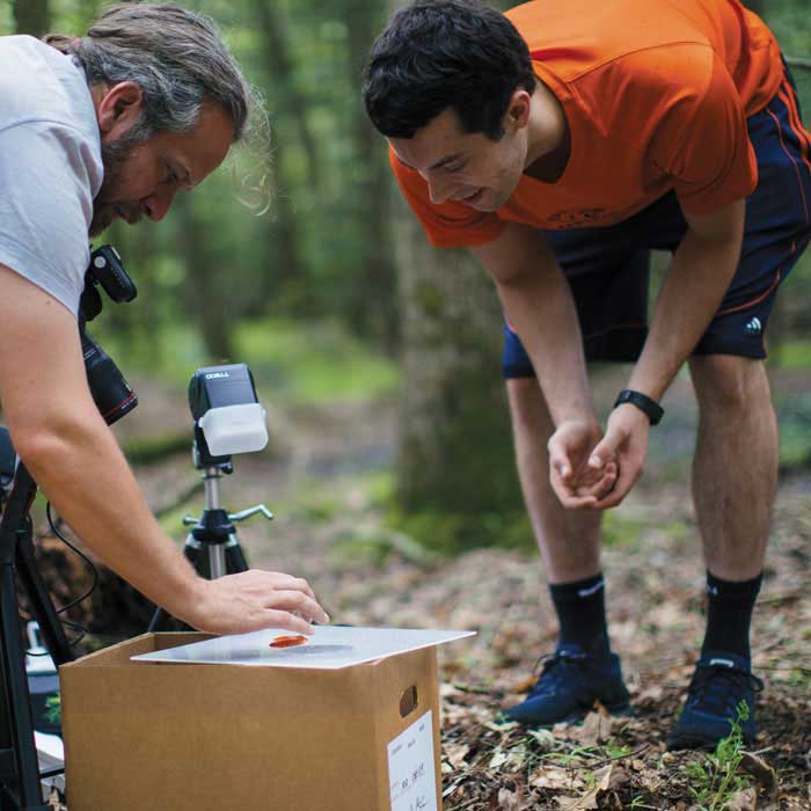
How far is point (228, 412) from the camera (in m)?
1.968
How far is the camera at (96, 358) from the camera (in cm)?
182.8
